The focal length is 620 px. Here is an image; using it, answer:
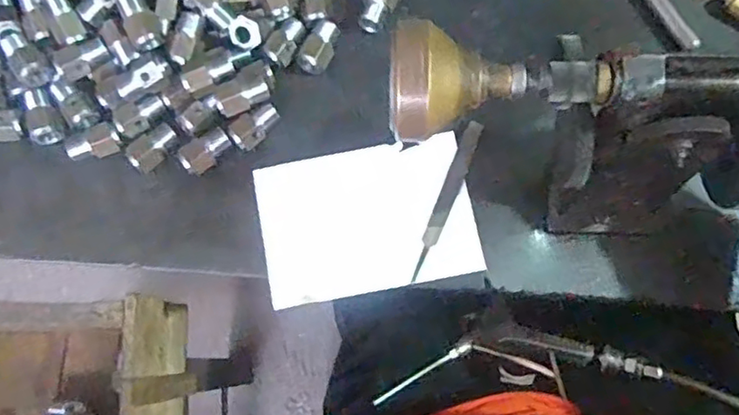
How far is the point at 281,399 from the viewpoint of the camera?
1.02 metres

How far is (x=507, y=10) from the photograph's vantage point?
1.759 ft

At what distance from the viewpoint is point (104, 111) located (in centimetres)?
48.0

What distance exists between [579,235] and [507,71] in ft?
0.64

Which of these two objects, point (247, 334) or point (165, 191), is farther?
point (247, 334)

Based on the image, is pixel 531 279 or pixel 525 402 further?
pixel 525 402

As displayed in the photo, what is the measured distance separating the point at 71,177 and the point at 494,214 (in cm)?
32.9

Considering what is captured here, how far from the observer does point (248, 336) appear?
1024mm

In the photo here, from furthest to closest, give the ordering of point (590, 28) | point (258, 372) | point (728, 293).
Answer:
point (258, 372), point (590, 28), point (728, 293)

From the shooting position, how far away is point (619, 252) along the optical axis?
0.46 metres

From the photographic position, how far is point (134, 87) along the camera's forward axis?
0.46m

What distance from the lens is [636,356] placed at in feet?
1.81

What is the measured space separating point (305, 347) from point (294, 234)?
0.60 meters

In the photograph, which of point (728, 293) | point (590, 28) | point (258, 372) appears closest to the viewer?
point (728, 293)

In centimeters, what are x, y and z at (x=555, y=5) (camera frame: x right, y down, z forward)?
(15.9, -17.2, 52.7)

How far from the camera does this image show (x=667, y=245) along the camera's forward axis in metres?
0.46

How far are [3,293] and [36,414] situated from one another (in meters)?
0.51

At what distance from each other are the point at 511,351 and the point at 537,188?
18.5 centimetres

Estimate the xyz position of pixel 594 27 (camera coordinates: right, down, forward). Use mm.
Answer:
(188, -150, 517)

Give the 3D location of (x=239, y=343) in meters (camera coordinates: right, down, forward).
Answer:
(-0.215, 0.223, 1.018)

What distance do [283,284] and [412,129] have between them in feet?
0.66

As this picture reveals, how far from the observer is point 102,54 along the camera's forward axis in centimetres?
46.7

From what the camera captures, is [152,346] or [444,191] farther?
[152,346]
